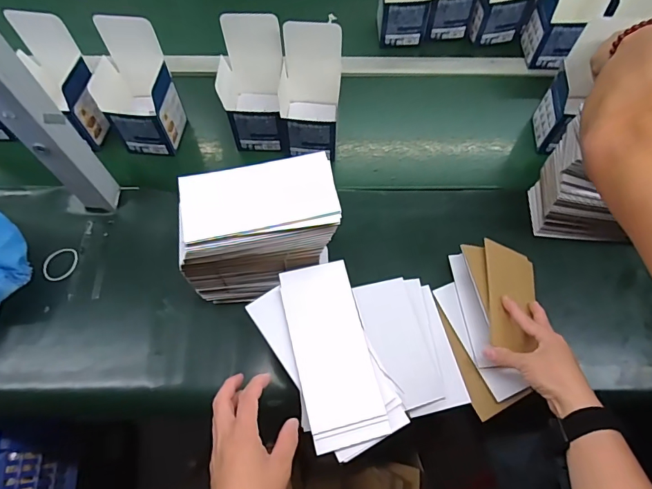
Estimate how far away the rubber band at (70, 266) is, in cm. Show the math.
Edge pixels: (42, 264), (77, 264)
Physical span ≈ 4.9 cm
Span in pixels = 77 - 42 = 35 px
Focal length ≈ 420 px
Depth = focal length × physical span / span in pixels = 420 × 4.9 / 35 = 58.8 cm
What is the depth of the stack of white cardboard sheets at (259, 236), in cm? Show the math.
Edge pixels: (178, 217), (341, 217)
Physical span ≈ 19.9 cm
Span in pixels = 341 - 178 = 163 px
Depth = focal length × physical span / span in pixels = 420 × 19.9 / 163 = 51.3 cm
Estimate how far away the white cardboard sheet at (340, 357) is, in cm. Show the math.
Edge pixels: (308, 267), (352, 445)
Physical span ≈ 20.0 cm
Span in pixels = √((352 - 308)² + (445 - 267)²) = 183 px
Depth = focal length × physical span / span in pixels = 420 × 20.0 / 183 = 45.9 cm
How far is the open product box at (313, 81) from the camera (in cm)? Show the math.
Edge pixels: (313, 22), (305, 153)
Physical span ≈ 19.2 cm
Span in pixels = √((313 - 305)² + (153 - 22)²) = 131 px
Depth = focal length × physical span / span in pixels = 420 × 19.2 / 131 = 61.6 cm
